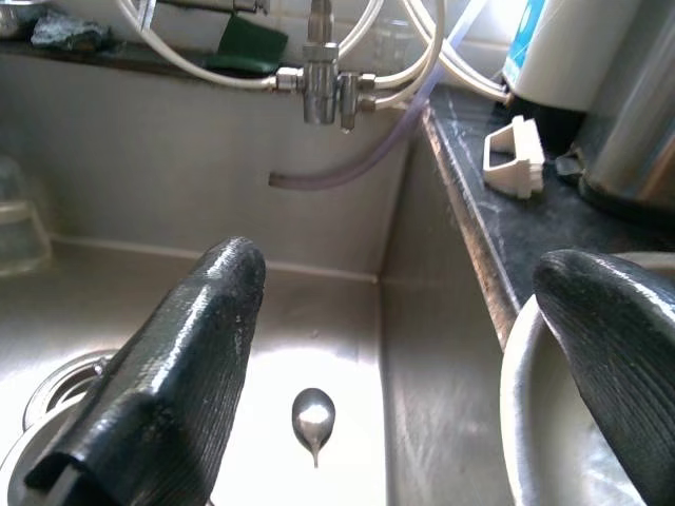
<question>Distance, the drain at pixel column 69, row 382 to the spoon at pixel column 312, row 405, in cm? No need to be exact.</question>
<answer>About 23 cm</answer>
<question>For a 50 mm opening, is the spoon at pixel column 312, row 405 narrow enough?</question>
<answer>Yes</answer>
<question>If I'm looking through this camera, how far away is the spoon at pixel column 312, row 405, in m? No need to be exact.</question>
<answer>About 0.40 m</answer>
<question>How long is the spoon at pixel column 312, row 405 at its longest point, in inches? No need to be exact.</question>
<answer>About 3 in</answer>
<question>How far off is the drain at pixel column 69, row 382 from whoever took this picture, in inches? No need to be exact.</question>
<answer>About 16 in</answer>
